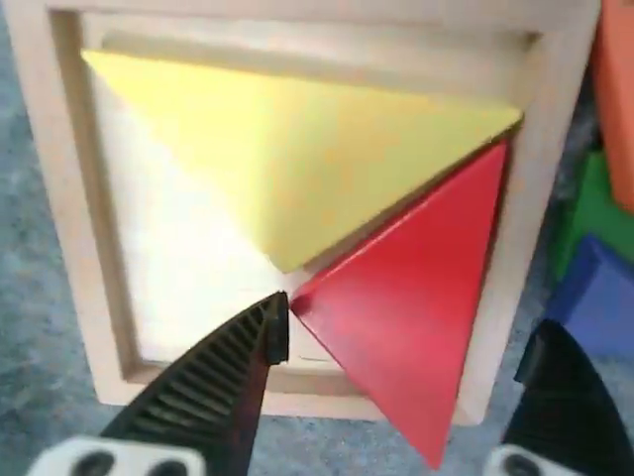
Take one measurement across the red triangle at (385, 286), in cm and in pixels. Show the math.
Real size ≈ 4.2 cm
Endpoints: (321, 272), (476, 306)
Size in pixels = sqrt((476 - 321)^2 + (306 - 272)^2) = 159 px
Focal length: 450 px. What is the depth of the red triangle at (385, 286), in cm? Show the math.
Distance = focal length * real size / size in pixels = 450 * 4.2 / 159 = 11.9 cm
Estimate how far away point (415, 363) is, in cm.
12.7
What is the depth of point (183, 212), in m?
0.127
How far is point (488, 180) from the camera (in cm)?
10.4
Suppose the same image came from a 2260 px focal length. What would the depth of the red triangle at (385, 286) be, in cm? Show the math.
Distance = focal length * real size / size in pixels = 2260 * 4.2 / 159 = 59.7 cm
